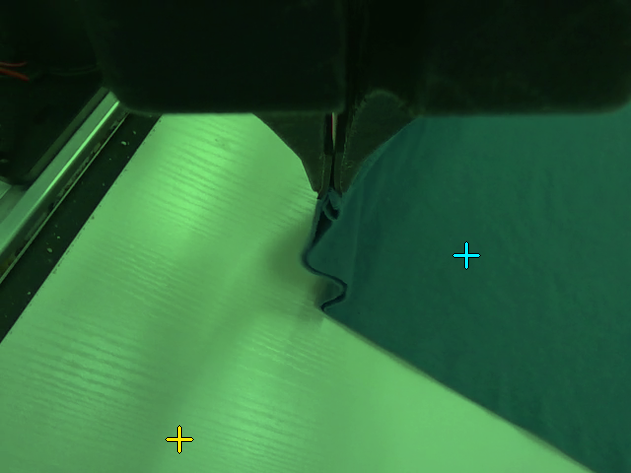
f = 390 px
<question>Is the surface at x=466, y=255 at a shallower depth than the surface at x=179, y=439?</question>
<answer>No</answer>
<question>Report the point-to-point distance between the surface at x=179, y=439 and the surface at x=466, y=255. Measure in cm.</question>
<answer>Roughly 21.6 centimeters</answer>
